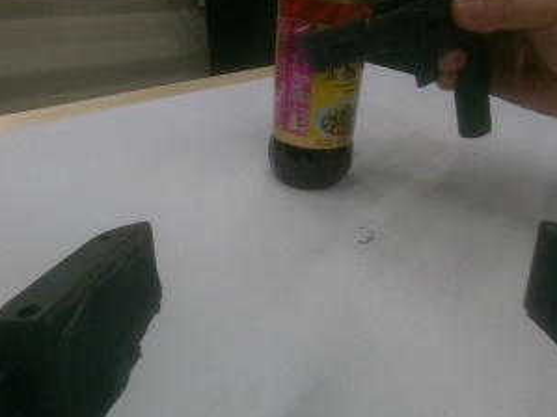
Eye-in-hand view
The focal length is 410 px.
(1) What distance separates the point at 27,28 from the camera?
Options: 135.6in | 83.5in | 51.4in
Solution: 51.4in
(2) Has the point at 556,349 got more than 3in of space between it and the camera?
Options: Yes | No
Solution: Yes
(3) checking depth order, the point at 17,224 or the point at 133,293 nearer the camera?
Options: the point at 133,293 | the point at 17,224
Solution: the point at 133,293
(4) Camera distance of the point at 298,231?
Options: 16.0in | 10.3in
Solution: 10.3in
(5) How much distance separates the camera from the point at 293,58?
Options: 10.1in | 2.2in | 4.7in
Solution: 10.1in
(6) Compute the depth of the point at 161,263 in camera coordinates.
Options: 5.7in | 9.1in
Solution: 9.1in
(7) How far is the point at 556,349 located from the point at 133,293?
Options: 7.9in | 3.7in | 1.7in | 17.1in
Solution: 7.9in
